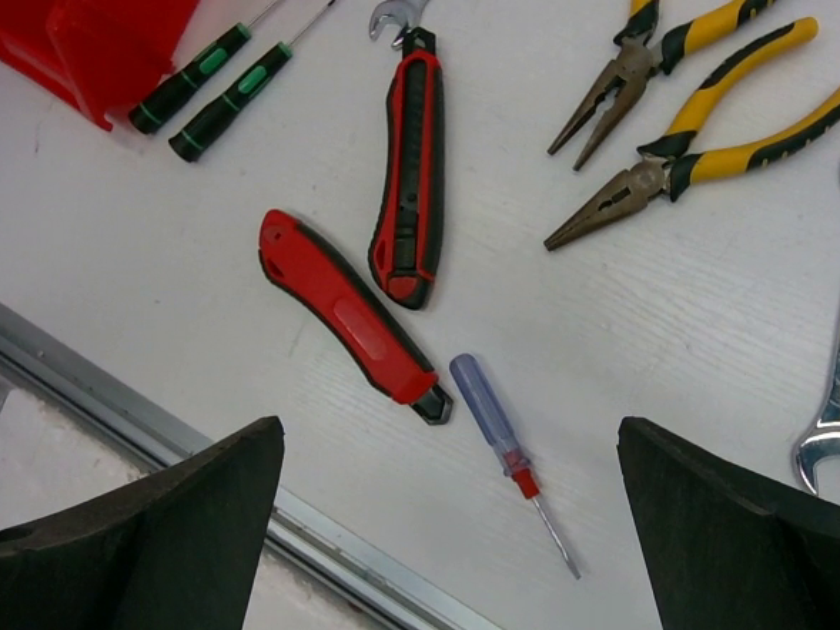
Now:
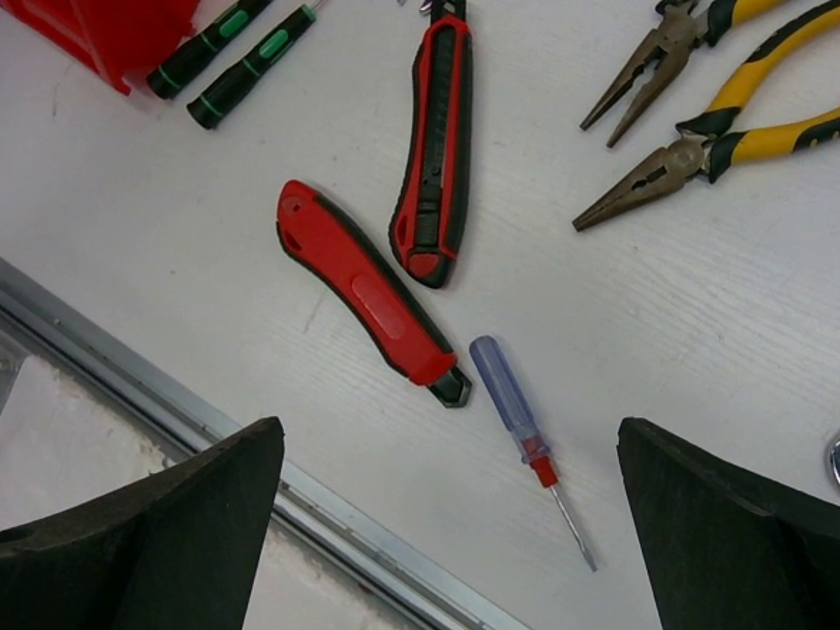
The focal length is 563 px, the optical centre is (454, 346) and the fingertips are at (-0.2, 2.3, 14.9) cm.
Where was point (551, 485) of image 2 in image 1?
[533, 497]
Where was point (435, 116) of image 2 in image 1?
[410, 145]
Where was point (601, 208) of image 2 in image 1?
[570, 228]
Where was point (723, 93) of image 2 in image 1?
[680, 117]
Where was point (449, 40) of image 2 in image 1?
[421, 73]
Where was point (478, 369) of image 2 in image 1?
[458, 387]
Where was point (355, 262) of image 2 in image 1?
[337, 287]
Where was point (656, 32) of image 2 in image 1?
[615, 62]
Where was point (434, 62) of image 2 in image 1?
[406, 94]
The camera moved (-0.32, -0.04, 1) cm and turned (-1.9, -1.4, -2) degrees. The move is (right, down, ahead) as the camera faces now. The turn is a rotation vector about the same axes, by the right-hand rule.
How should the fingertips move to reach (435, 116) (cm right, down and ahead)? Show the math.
Match in image 1: (410, 145)
Lens distortion: small
Corrected for the turn = (410, 145) rotated by (1.9, 1.4, 2) degrees = (431, 123)
Disparity in y = 123 − 116 = 7 px, too small to triangulate
Depth by eye ≈ 30.0 cm
Right of the camera = (x − centre x) × depth ÷ focal length = (435 − 454) × 30.0 ÷ 563 = -1.0 cm
Down from the camera = (y − centre y) × depth ÷ focal length = (116 − 346) × 30.0 ÷ 563 = -12.3 cm
Offset = (right, down, depth) − fingertips = (-1.0, -12.3, 30.0) − (-0.2, 2.3, 14.9) = (-0.8, -14.6, 15.1) cm
If I closed now, would that point be between the fingertips? no
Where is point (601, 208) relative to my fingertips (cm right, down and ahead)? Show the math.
Match in image 1: (570, 228)
Lens distortion: small
Corrected for the turn = (570, 228) rotated by (1.9, 1.4, 2) degrees = (590, 212)
Disparity in x = 590 − 601 = -11 px
Pixels from centre = 590 − 454 = 136 px
Depth = (focal length × move right − pixels from centre × move ahead) ÷ disparity = (563 × (-0.32) − 136 × 1) ÷ (-11) = (-180.16 − 136) ÷ (-11) = -316.16 ÷ (-11) = 28.7 cm
Right of the camera = (x − centre x) × depth ÷ focal length = (601 − 454) × 28.7 ÷ 563 = 7.5 cm
Down from the camera = (y − centre y) × depth ÷ focal length = (208 − 346) × 28.7 ÷ 563 = -7.0 cm
Offset = (right, down, depth) − fingertips = (7.5, -7.0, 28.7) − (-0.2, 2.3, 14.9) = (7.7, -9.3, 13.8) cm
If I closed now, would that point be between the fingertips? no
